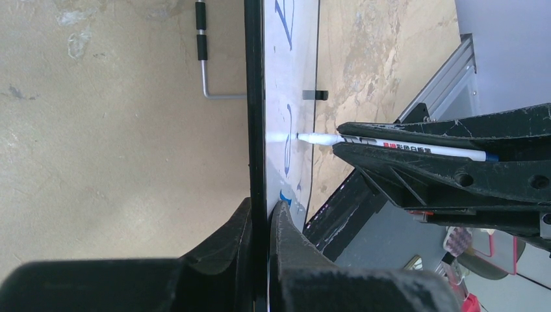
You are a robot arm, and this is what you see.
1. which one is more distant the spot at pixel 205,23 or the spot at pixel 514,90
The spot at pixel 514,90.
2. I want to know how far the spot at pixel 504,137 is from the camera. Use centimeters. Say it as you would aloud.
Sixteen centimetres.
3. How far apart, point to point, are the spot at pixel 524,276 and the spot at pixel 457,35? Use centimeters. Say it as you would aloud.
Two hundred thirty-nine centimetres.
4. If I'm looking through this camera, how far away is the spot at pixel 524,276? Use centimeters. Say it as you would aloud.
Two hundred eight centimetres.
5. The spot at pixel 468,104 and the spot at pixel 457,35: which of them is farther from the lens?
The spot at pixel 468,104.
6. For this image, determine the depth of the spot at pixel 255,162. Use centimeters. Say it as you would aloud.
Eleven centimetres.
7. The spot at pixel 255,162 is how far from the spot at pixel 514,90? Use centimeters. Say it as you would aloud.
Seventy-five centimetres.
